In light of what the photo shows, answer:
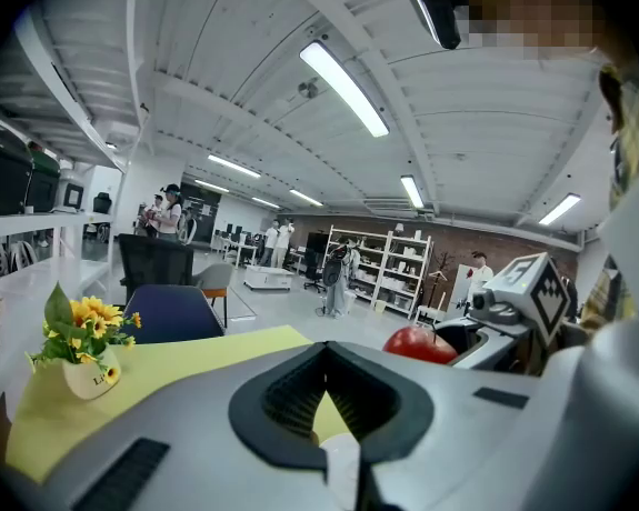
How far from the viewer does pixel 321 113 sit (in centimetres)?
193.0

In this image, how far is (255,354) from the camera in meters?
0.441

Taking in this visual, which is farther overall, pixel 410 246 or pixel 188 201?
pixel 188 201

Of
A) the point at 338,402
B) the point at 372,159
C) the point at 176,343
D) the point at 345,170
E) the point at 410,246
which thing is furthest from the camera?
the point at 410,246

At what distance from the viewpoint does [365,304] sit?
410.8 cm

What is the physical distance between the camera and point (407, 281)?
3.864 meters

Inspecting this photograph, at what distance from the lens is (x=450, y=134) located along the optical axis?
1532mm

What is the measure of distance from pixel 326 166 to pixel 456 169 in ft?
8.045

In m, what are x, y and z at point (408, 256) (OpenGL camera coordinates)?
(2.140, -0.005, -3.759)

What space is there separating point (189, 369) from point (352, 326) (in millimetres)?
2758

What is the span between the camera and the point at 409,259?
3907mm

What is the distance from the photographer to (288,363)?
0.074 metres

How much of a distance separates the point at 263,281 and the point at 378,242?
3184mm

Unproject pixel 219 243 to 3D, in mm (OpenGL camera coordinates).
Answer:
(-3296, 400, -5061)

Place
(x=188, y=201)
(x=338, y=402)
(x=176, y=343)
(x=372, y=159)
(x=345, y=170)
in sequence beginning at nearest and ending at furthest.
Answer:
(x=338, y=402), (x=176, y=343), (x=372, y=159), (x=345, y=170), (x=188, y=201)

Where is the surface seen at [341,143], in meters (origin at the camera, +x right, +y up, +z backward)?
(0.371, 1.893, -2.534)

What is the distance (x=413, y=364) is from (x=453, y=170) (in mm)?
3334

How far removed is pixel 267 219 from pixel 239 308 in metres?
3.556

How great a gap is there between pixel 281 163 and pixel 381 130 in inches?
107.12

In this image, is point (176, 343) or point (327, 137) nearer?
point (176, 343)

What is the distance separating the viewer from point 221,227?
16.435ft

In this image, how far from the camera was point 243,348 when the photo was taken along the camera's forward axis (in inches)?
17.89
